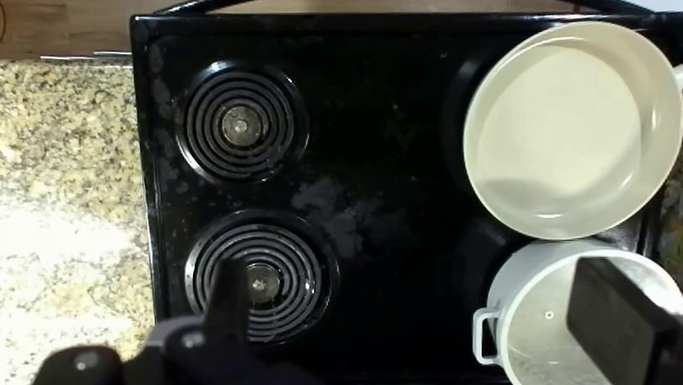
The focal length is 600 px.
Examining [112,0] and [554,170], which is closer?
[554,170]

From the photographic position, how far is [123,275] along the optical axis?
90.9cm

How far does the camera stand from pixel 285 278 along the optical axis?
0.893 metres

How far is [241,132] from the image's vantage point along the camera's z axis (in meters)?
0.832

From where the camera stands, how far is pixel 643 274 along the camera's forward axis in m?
0.797

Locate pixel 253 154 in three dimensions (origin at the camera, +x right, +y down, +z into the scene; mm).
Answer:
(-124, -53, 843)

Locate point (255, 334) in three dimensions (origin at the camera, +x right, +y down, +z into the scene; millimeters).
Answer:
(-134, 220, 912)

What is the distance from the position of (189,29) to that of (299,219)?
0.303m

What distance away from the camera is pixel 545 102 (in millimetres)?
846

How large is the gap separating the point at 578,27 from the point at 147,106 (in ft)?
1.864

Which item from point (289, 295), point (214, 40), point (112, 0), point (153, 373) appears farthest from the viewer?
point (112, 0)

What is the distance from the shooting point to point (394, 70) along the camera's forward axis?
0.835 m

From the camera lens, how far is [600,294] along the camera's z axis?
149 mm

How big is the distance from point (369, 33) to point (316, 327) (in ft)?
1.443

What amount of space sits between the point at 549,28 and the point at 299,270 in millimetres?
477

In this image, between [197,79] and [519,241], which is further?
[519,241]

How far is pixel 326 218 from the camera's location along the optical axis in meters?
0.881

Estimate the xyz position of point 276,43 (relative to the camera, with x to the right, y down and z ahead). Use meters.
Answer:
(-0.089, -0.198, 0.808)

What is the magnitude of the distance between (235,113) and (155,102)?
110 mm

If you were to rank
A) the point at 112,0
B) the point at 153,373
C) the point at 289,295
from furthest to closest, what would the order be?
the point at 112,0 > the point at 289,295 > the point at 153,373

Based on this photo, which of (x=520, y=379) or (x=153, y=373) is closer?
(x=153, y=373)

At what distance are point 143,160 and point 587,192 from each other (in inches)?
24.82

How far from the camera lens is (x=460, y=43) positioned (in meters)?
0.834
